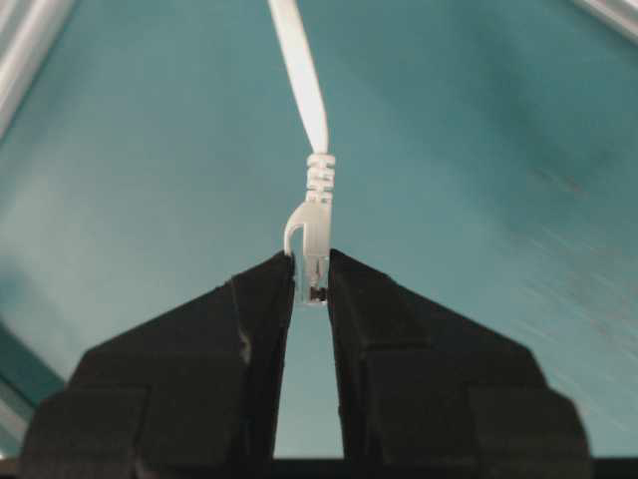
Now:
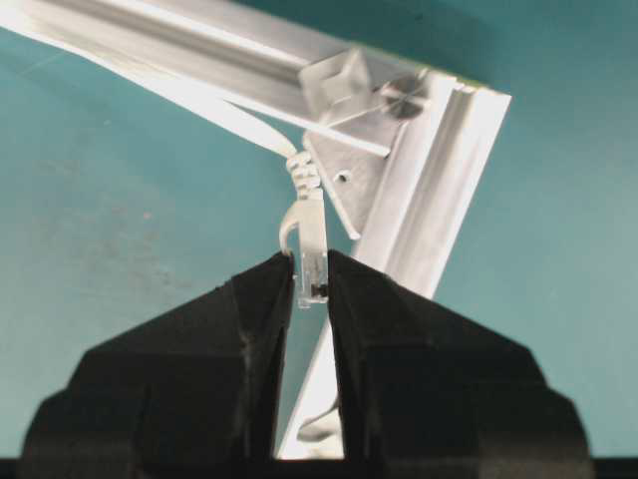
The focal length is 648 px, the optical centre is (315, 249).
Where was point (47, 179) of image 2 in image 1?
[542, 190]
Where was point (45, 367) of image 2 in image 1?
hidden
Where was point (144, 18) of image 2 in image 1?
out of view
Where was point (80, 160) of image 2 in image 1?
[593, 180]
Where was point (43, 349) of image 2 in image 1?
hidden
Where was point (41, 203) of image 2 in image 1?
[522, 214]
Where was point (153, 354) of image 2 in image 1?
on the gripper
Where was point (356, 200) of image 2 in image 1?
out of view
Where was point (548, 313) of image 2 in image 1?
out of view
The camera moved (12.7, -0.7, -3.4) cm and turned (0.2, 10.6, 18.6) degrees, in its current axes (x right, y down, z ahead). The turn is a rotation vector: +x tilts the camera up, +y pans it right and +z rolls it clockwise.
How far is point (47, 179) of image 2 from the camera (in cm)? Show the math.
Match in image 1: (542, 190)
Lens distortion: small
With the camera's turn undone = (542, 190) rotated by (-0.2, -10.6, -18.6) degrees = (388, 147)
Shift in x = 388 - 47 = 341 px
Pixels from centre = 388 - 315 = 73 px
Depth = (focal length * move right - pixels from centre * move ahead) / shift = (648 * 12.7 - 73 * (-3.4)) / 341 = (8229.6 - (-248.2)) / 341 = 8477.8 / 341 = 24.9 cm
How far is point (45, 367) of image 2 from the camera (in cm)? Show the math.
Match in image 1: hidden, so can't triangulate
Depth by eye ~ 26.2 cm
